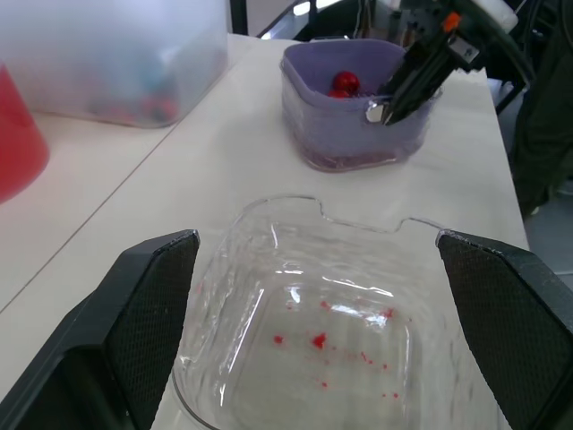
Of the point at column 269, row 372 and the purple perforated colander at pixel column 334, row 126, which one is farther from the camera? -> The purple perforated colander at pixel column 334, row 126 is deeper.
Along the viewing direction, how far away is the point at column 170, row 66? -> The depth is 0.397 m.
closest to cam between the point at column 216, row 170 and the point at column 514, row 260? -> Looks like the point at column 514, row 260.
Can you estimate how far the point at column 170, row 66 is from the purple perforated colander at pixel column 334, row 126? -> I'd say 0.210 m.
